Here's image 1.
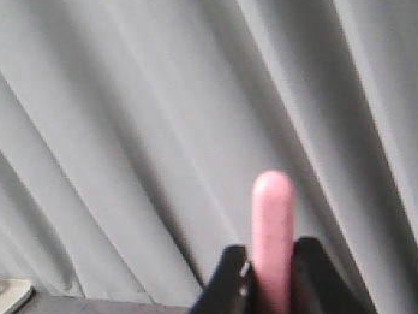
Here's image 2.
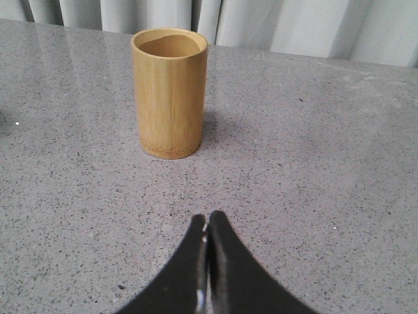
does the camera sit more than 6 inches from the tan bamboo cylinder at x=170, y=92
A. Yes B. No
A. Yes
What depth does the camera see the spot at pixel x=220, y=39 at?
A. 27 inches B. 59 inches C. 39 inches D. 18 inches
A. 27 inches
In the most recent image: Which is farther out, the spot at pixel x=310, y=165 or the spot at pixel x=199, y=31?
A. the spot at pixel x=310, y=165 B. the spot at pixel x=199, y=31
B. the spot at pixel x=199, y=31
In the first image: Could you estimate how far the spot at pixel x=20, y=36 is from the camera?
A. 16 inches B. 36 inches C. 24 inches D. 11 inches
C. 24 inches
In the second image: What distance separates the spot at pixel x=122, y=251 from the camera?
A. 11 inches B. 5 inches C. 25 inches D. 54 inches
A. 11 inches
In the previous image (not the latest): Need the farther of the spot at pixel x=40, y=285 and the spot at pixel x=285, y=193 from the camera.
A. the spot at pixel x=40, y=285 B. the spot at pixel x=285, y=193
A. the spot at pixel x=40, y=285
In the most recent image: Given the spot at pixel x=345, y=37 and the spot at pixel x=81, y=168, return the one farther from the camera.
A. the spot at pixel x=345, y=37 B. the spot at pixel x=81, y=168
A. the spot at pixel x=345, y=37
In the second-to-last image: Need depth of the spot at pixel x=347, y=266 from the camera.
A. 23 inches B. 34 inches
A. 23 inches
